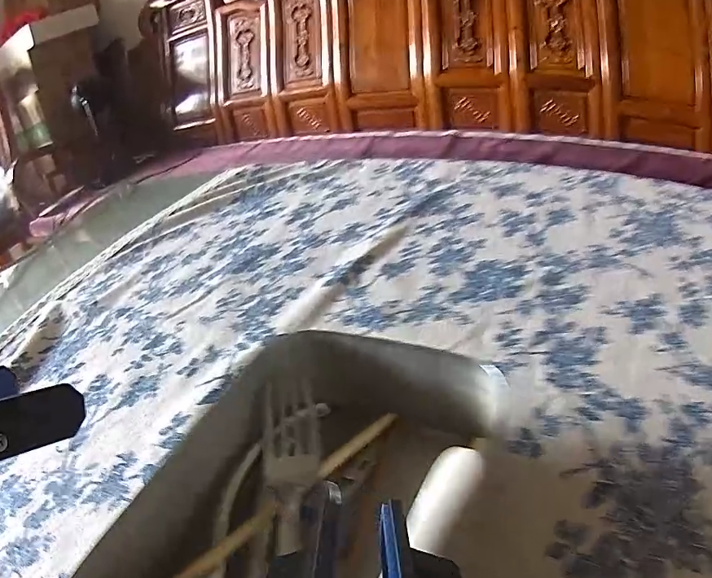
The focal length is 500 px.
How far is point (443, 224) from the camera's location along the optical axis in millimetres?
466

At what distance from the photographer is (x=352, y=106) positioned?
4.436 ft

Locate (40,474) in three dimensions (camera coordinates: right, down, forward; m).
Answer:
(-0.214, 0.113, 0.271)

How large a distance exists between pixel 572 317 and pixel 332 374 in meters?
0.169

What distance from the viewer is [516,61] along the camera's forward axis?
109.4 centimetres

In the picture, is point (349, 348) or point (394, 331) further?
point (394, 331)

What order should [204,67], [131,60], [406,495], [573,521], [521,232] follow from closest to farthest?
1. [573,521]
2. [406,495]
3. [521,232]
4. [204,67]
5. [131,60]

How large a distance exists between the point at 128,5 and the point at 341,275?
1904 mm

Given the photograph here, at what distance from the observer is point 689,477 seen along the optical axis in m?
0.191

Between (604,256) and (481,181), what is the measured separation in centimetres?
21.0

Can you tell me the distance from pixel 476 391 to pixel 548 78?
110.7cm

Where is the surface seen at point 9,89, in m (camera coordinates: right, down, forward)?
(-1.289, -0.845, 1.477)

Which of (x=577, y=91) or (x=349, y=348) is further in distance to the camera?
(x=577, y=91)

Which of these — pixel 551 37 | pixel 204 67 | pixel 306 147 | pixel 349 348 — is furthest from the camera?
pixel 204 67

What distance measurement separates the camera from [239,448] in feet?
0.744

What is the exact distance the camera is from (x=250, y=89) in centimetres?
149.6

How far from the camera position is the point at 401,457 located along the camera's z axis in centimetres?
23.4

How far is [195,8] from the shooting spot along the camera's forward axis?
1.486 m

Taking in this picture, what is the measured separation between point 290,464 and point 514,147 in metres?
0.956

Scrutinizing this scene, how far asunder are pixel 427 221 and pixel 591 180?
0.702 ft

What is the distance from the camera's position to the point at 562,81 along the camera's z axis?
3.471ft

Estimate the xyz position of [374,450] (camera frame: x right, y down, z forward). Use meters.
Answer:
(0.009, 0.080, 0.241)

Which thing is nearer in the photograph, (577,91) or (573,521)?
(573,521)
